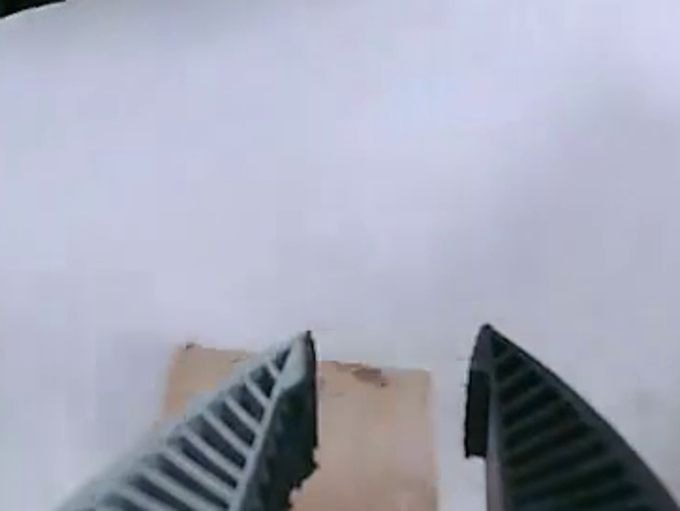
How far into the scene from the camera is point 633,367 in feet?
1.02

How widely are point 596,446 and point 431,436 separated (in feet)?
0.56

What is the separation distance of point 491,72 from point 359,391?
0.15 metres

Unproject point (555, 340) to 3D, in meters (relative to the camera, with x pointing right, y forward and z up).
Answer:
(0.081, 0.318, -0.032)

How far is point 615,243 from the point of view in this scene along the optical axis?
1.061 feet

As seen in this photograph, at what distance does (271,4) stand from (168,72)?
0.184 ft

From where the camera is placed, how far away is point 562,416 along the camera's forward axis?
11.2cm

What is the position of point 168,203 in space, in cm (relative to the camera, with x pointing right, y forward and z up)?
(-7.3, 36.5, 2.2)

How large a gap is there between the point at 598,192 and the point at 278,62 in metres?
0.15

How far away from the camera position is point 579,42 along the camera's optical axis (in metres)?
0.35

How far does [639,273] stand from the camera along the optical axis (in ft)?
1.05

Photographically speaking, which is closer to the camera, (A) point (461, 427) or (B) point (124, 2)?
(A) point (461, 427)

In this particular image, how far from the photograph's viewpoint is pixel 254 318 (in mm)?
343

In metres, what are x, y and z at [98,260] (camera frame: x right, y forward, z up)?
(-0.102, 0.363, -0.002)

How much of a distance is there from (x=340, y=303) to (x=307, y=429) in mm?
212

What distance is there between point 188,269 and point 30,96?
119 mm

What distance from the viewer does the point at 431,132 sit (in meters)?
0.35

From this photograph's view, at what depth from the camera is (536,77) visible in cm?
34.8

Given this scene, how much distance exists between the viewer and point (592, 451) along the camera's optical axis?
0.10m
